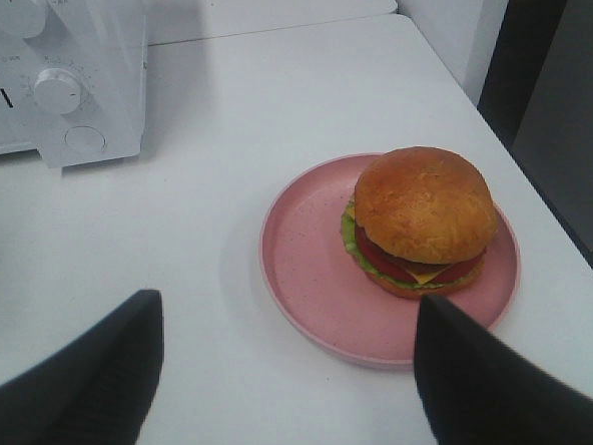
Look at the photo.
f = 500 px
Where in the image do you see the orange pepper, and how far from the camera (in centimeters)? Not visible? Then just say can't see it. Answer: can't see it
does the surface at x=350, y=50 sit closer to the lens than the round pink plate at x=303, y=266 does
Write 1 for yes and 0 for no. Not visible? Then just say can't see it. Answer: 0
How much further from the lens than the burger at x=423, y=220 is the surface at x=332, y=33? Not visible? Then just say can't see it. Answer: Roughly 32.0cm
